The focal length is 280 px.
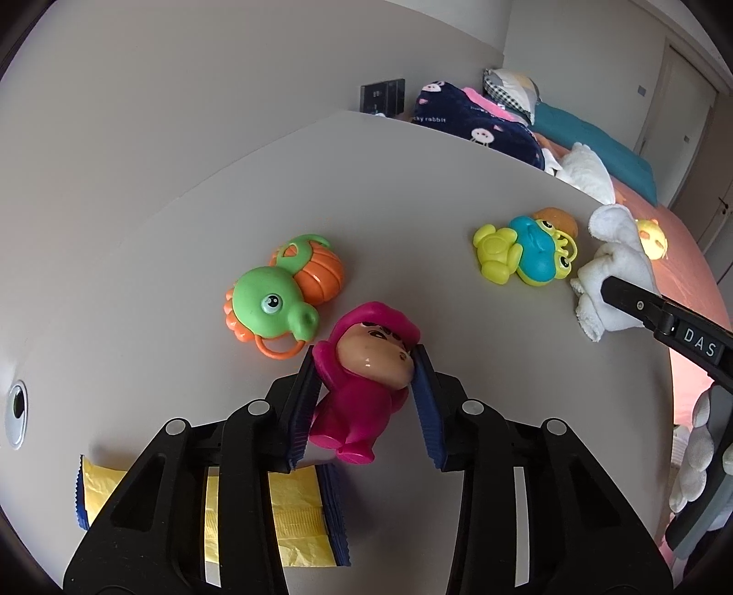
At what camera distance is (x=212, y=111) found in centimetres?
21.2

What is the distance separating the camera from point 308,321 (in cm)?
12.9

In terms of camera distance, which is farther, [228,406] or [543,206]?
[543,206]

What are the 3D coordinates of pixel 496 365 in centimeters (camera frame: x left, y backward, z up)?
(-7.0, -14.0, -4.1)

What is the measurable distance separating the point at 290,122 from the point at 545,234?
0.327m

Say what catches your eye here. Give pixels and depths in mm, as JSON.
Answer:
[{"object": "green seahorse toy", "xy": [275, 298], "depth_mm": 126}, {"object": "crinkled yellow wrapper", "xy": [293, 513], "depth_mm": 83}, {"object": "bench", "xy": [412, 192], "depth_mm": 237}, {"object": "plain grey wall", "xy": [183, 92], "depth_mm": 169}, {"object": "dark switch panel", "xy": [383, 96], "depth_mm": 460}]

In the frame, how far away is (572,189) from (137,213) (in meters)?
0.509

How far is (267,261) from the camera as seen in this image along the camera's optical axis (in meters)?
0.178

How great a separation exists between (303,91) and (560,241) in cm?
34.9

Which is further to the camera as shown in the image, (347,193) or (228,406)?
(347,193)

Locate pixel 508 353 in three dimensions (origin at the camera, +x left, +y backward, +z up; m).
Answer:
(-0.080, -0.144, -0.036)

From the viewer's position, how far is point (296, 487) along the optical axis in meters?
0.092

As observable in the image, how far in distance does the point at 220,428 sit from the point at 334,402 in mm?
40

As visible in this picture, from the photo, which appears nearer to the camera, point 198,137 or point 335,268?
point 335,268

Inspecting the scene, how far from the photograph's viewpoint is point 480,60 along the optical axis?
1.031 m

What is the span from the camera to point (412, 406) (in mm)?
125

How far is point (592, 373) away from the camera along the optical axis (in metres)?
0.135

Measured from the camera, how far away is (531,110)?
124.6 cm
